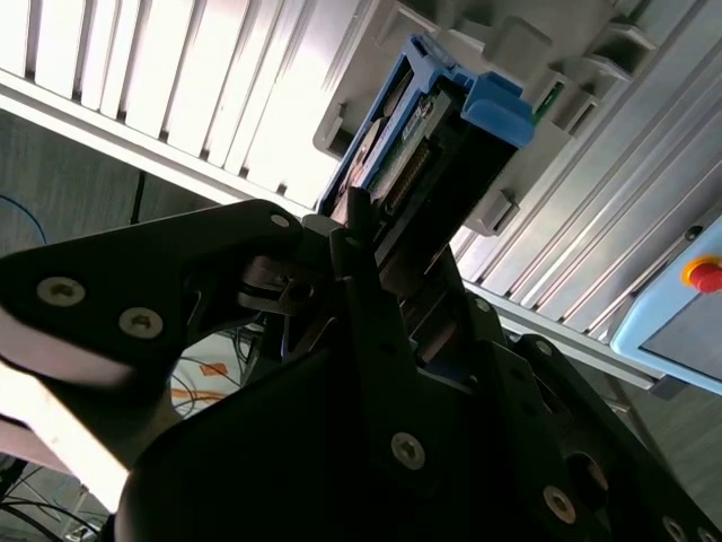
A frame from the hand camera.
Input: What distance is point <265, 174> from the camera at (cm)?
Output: 43.7 cm
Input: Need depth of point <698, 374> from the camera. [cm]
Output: 53.1 cm
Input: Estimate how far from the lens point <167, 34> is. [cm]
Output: 37.1 cm
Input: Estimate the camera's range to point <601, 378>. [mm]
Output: 1652 mm
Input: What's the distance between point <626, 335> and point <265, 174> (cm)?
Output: 42.1 cm
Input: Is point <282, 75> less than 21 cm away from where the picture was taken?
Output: no
